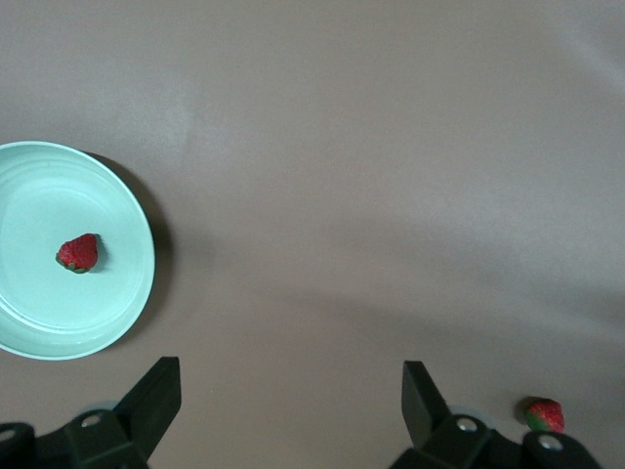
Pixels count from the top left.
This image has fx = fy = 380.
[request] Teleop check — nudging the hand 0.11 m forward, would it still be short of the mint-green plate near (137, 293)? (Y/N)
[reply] Y
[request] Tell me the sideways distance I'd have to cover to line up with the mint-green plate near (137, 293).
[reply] 0.157 m left
